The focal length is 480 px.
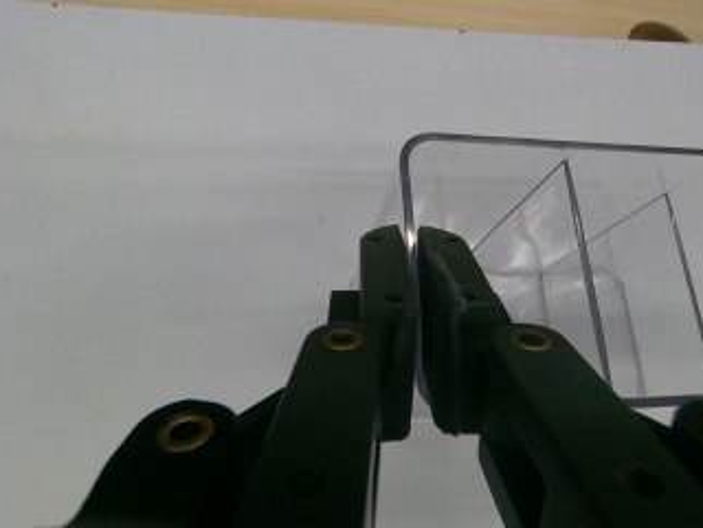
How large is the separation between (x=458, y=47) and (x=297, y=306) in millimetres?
160

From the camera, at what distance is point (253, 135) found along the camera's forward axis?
216mm

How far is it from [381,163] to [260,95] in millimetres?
65

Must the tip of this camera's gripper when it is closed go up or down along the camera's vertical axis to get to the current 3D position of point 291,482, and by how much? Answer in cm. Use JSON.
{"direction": "down", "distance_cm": 1.7}

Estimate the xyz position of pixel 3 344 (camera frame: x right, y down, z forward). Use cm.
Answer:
(-12.6, 2.9, 17.7)

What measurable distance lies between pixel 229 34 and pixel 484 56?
5.08 inches

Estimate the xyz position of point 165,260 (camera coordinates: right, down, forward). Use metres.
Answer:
(-0.074, -0.001, 0.194)

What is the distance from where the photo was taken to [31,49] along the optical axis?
216mm

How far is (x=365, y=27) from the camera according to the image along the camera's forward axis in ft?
0.792

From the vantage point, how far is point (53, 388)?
0.175 metres

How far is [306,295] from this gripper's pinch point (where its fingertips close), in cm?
9.1

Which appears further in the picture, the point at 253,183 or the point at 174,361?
the point at 253,183

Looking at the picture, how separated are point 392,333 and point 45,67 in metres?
0.217

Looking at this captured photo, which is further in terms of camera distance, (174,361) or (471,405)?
(174,361)

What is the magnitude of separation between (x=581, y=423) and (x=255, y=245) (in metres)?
0.160

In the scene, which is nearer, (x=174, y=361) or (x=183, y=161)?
(x=174, y=361)

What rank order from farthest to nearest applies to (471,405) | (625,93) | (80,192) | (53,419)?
(625,93) > (80,192) > (53,419) > (471,405)

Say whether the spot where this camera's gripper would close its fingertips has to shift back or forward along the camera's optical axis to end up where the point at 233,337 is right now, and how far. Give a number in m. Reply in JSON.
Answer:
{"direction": "forward", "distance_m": 0.076}

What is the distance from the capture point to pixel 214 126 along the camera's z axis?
21.5 centimetres

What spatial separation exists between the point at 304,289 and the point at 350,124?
0.082 meters

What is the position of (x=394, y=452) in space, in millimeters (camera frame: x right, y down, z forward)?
(17, 72, 181)

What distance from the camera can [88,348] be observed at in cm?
18.0

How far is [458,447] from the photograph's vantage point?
0.184 meters

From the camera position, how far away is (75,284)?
0.613ft

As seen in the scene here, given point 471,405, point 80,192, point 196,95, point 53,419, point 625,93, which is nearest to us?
point 471,405

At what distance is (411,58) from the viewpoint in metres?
0.239

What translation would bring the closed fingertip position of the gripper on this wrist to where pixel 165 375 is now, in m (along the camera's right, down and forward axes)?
(-0.085, 0.035, 0.069)
